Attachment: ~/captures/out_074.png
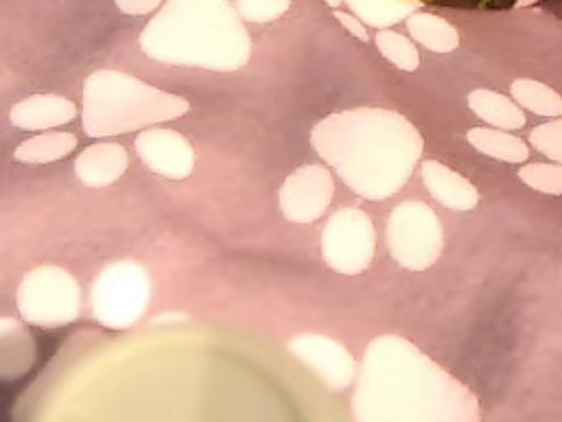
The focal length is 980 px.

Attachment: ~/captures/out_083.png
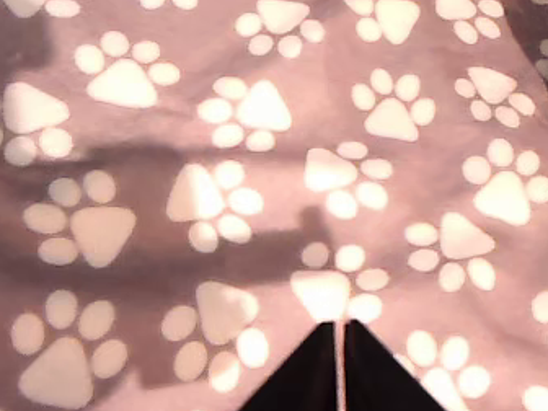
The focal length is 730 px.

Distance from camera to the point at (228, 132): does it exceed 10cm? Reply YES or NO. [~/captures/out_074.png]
YES

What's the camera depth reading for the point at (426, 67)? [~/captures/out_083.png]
Roughly 28.7cm from the viewpoint.

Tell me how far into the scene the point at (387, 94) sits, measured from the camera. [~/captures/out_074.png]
That's 18.8cm.

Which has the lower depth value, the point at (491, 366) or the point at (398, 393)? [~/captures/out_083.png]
The point at (398, 393) is the nearer one.

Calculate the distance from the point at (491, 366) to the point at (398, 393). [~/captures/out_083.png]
My estimate is 15.5cm.

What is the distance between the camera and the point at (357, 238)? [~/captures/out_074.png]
I'd say 16.8cm.

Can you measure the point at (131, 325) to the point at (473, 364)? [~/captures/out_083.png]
Roughly 11.0cm.

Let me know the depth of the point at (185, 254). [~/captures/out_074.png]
Looks like 15.8cm.

